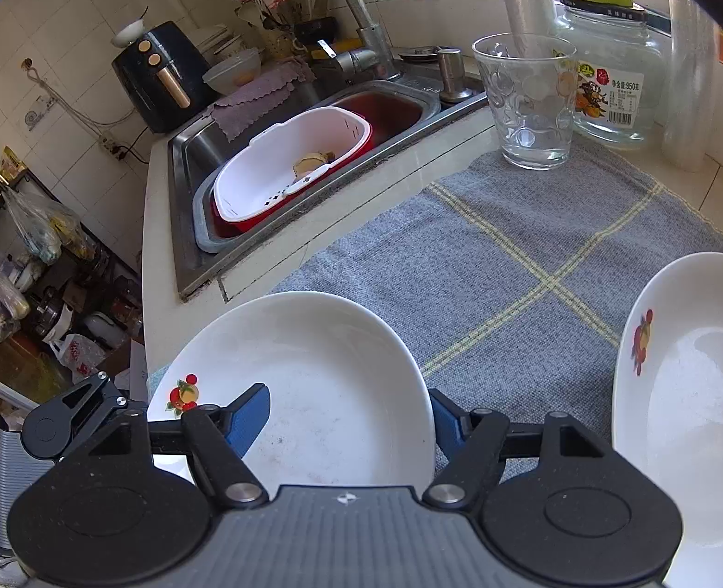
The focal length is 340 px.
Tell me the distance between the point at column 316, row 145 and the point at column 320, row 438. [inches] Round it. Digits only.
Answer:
17
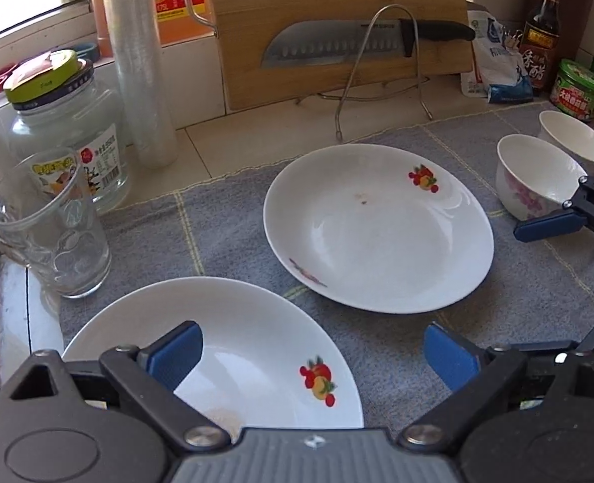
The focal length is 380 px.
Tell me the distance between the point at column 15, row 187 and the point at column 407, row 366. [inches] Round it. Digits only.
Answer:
13
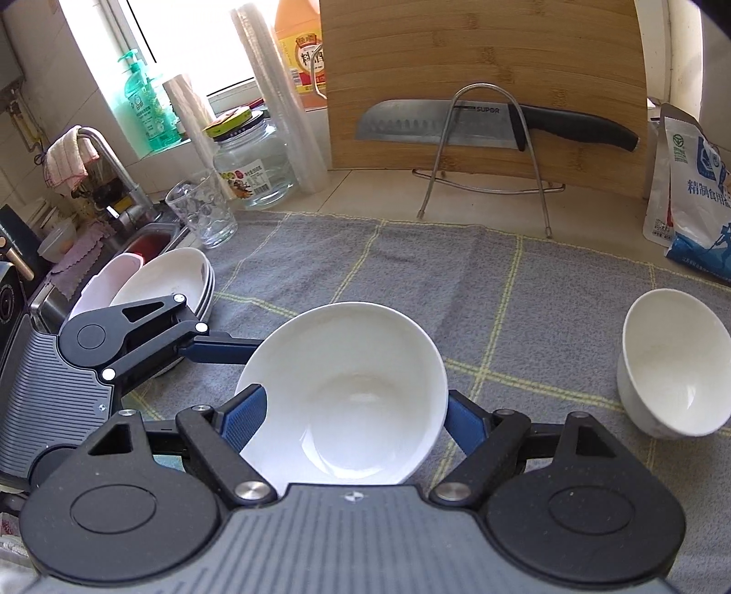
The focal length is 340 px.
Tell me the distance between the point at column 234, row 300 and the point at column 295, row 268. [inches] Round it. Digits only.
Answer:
3
